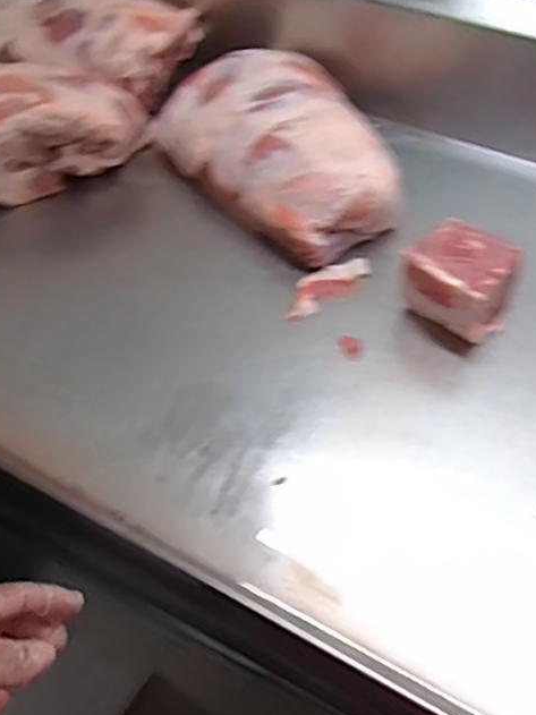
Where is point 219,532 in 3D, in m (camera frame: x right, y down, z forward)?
(-0.041, 0.152, 0.602)

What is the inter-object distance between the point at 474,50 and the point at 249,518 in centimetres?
69.8

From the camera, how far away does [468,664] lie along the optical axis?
21.05 inches

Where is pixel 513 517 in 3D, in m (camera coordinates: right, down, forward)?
(0.220, 0.142, 0.588)

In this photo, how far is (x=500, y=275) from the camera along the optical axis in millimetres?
647

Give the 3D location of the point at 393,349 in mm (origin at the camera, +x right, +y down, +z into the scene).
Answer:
(135, -9, 696)

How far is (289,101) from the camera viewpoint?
77.6 centimetres

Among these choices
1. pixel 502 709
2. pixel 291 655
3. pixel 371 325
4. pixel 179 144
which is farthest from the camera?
pixel 291 655

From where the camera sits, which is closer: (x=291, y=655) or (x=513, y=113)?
(x=513, y=113)

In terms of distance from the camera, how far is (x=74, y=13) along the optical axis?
35.53 inches

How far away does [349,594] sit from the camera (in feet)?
1.861

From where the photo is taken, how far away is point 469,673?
531 millimetres

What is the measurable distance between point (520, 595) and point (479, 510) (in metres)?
0.075

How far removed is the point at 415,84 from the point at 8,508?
3.554 ft

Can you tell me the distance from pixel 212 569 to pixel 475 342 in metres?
0.347

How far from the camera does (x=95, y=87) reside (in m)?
0.823

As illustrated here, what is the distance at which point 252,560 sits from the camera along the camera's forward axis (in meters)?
0.589

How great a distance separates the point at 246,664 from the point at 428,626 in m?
0.853

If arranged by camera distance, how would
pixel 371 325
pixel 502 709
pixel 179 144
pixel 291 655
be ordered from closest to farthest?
pixel 502 709
pixel 371 325
pixel 179 144
pixel 291 655

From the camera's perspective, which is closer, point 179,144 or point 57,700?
point 179,144

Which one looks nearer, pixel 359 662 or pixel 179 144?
pixel 359 662

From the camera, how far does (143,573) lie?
1.380m

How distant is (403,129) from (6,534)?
1.073 meters
